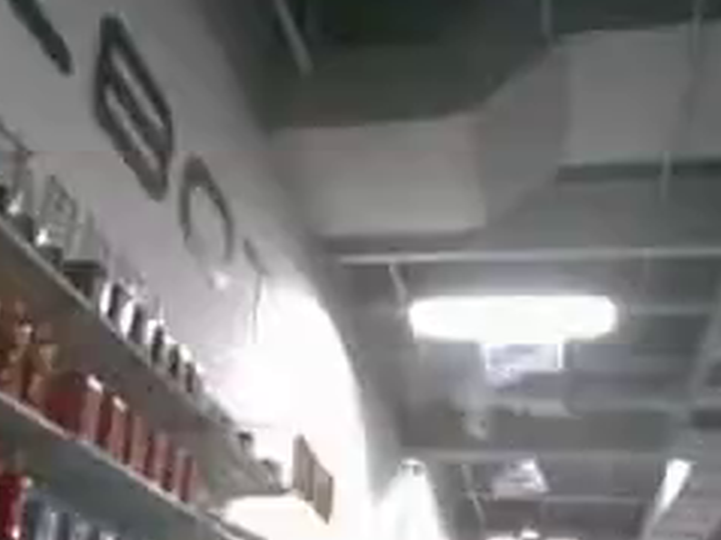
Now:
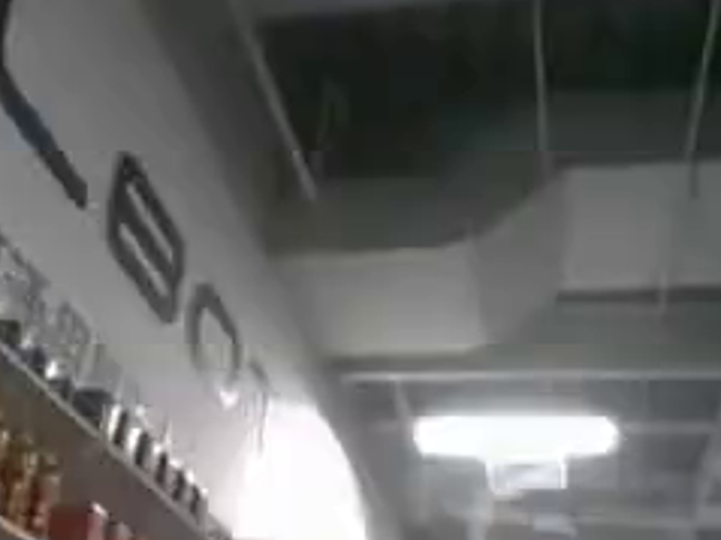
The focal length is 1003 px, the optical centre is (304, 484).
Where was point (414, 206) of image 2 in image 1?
[411, 75]
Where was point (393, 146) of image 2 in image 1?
[388, 11]
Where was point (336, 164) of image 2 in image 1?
[330, 31]
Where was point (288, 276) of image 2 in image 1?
[282, 152]
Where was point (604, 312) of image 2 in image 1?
[605, 188]
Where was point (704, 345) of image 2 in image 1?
[707, 222]
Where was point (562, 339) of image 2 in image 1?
[561, 217]
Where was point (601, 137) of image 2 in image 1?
out of view
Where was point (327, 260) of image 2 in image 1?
[320, 135]
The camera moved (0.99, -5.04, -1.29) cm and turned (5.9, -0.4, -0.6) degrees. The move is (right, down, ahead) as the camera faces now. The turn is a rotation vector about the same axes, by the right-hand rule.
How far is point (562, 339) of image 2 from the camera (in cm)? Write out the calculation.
Match in image 1: (561, 217)
Lens distortion: small
Corrected for the turn = (561, 217) rotated by (-5.9, 0.4, 0.6) degrees = (565, 327)
Shift in y = 327 - 339 = -12 px
Pixels from centre = 327 - 484 = -157 px
Depth = (focal length · move down - pixels from centre · move ahead) / shift = (1003 · (-5.04) - (-157) · (-1.29)) / (-12) = (-5055.12 - 202.53) / (-12) = -5257.65 / (-12) = 438.1 cm
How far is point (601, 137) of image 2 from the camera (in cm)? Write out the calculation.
Match in image 1: out of view, so can't triangulate
Depth ≈ 335.7 cm
